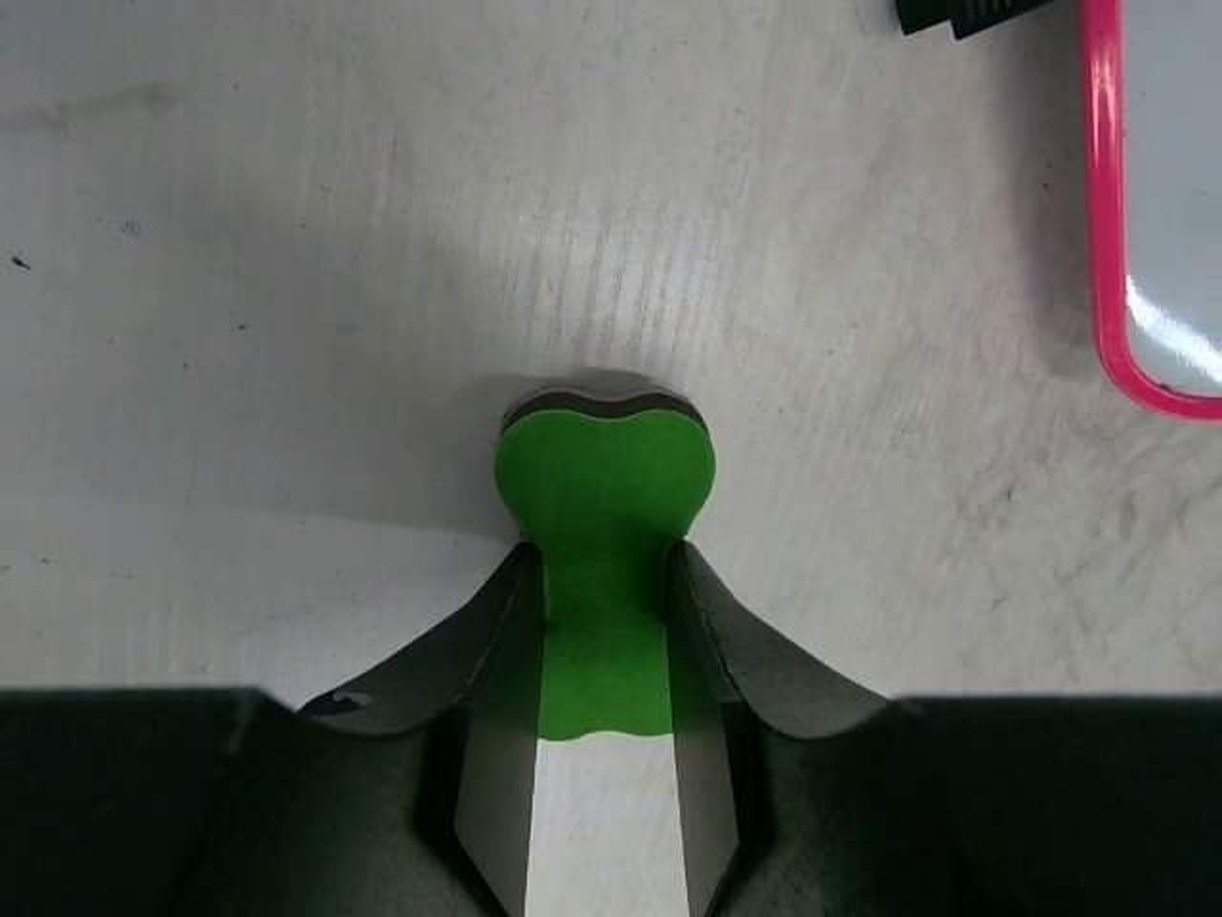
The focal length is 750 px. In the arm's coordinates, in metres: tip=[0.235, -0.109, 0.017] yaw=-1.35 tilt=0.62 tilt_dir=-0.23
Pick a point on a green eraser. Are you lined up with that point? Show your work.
Green eraser: at (604, 482)
Spot straight below the gripper: (607, 556)
Offset right in the image ~ -0.004 m
Offset up in the image ~ 0.020 m
Image right, in the arm's axes = (cos(yaw), sin(yaw)) = (cos(-1.35), sin(-1.35)) = (0.219, -0.976)
Image up, in the arm's axes = (-sin(yaw), cos(yaw)) = (0.976, 0.219)
Move = offset right * image right + offset up * image up = -0.004 * (0.219, -0.976) + 0.020 * (0.976, 0.219) = (0.019, 0.008) m
Target = tip + move = (0.235, -0.109) + (0.019, 0.008) = (0.254, -0.101) m
Distance to move = sqrt(0.019**2 + 0.008**2) = 0.021 m
Lined up (within 0.02 m)? 0.021 >= 0.02, so no
